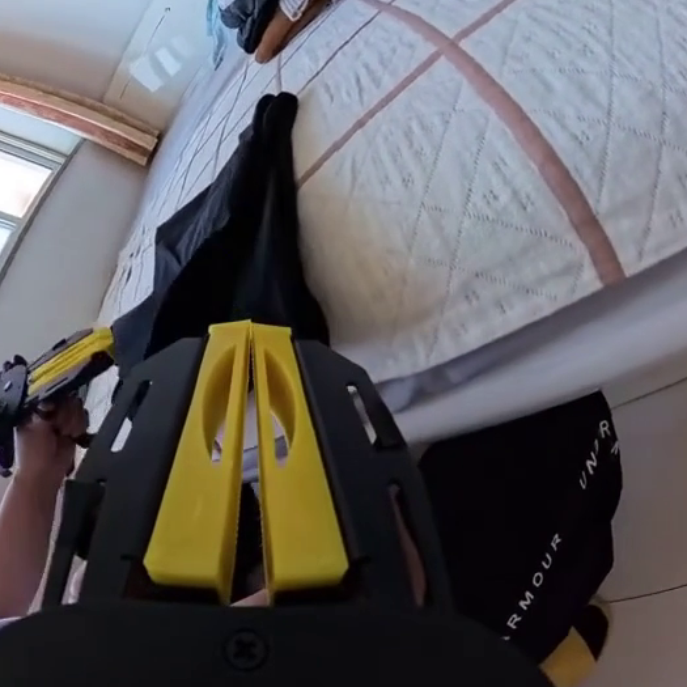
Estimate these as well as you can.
Operator: what is distance of pixel (565,367) to the camera
Use millimeters. Return JSON.
Robot: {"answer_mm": 209}
Operator: 300 mm — is pixel (531,237) closer than that to the camera? Return JSON.
Robot: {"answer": true}
Operator: Depth of pixel (217,71) from the viewer, in millimeters? Return JSON.
Robot: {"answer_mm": 1240}
Operator: Okay, pixel (391,161) versus pixel (141,138): which one's closer to the camera? Return JSON.
Robot: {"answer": "pixel (391,161)"}
